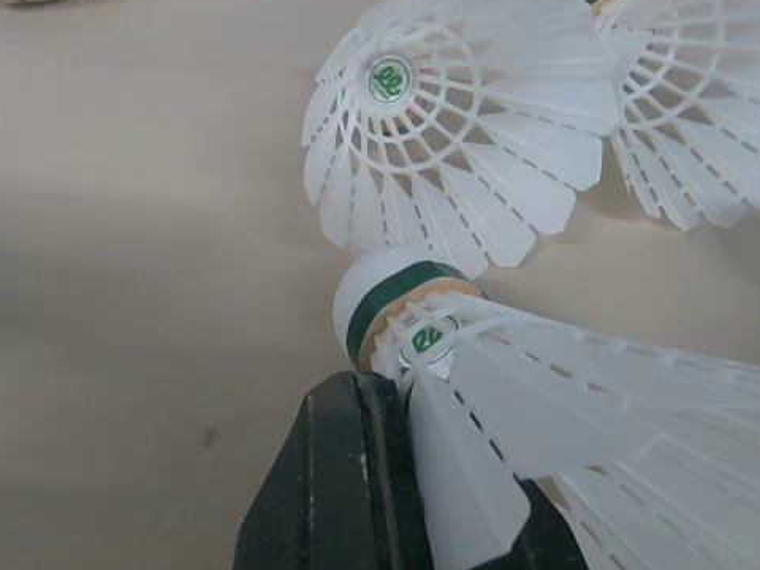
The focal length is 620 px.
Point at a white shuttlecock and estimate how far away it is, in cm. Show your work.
Location: (458, 114)
Opposite edges: (316, 81), (602, 144)
Size in pixels = sqrt((602 - 316)^2 + (144 - 81)^2) = 293 px
Real size ≈ 7.3 cm
Depth = focal length * real size / size in pixels = 620 * 7.3 / 293 = 15.4 cm
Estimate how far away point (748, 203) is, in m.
0.172
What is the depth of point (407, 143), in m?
0.159
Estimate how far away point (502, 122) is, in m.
0.159
